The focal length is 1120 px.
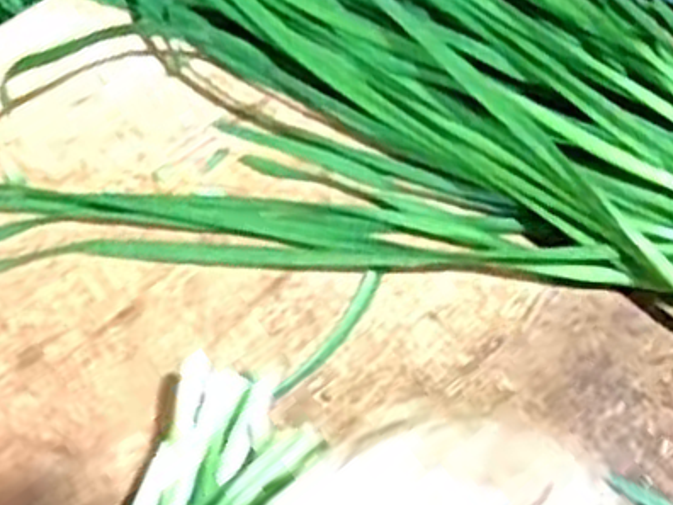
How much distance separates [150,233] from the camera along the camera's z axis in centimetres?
47.4

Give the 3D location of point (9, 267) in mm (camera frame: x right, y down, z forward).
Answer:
(-123, 6, 473)

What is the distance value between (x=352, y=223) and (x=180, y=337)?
0.079 m

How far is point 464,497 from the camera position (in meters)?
0.274

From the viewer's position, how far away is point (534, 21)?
18.01 inches

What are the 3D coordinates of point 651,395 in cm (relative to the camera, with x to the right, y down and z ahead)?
(12.0, 5.5, 41.4)

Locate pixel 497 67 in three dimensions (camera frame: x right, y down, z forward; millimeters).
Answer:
(65, -76, 451)

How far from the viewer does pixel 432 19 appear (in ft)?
1.542

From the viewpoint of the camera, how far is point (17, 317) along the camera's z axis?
1.530 feet

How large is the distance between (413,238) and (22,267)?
15.2 centimetres

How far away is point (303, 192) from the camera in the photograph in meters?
0.474

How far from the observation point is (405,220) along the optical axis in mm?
456

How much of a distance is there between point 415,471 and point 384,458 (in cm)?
1.1

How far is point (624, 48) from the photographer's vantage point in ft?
1.468

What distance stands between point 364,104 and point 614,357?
148 mm

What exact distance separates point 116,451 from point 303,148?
0.460 feet

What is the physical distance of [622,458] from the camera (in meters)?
0.404

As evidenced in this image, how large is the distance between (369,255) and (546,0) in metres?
0.131
